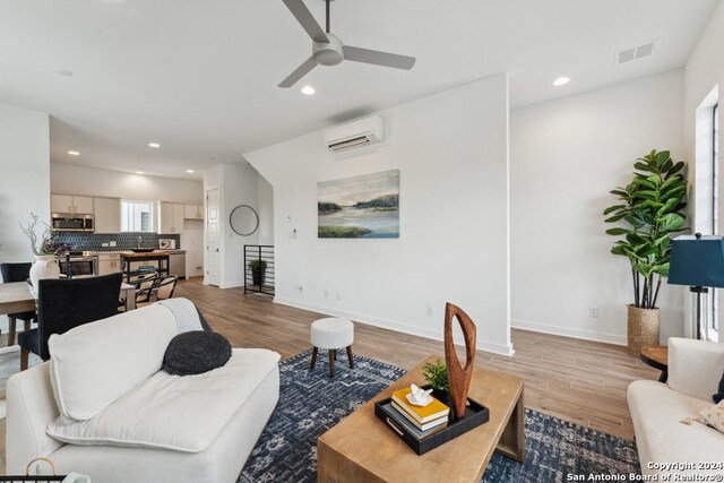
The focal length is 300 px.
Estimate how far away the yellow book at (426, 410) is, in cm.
127.2
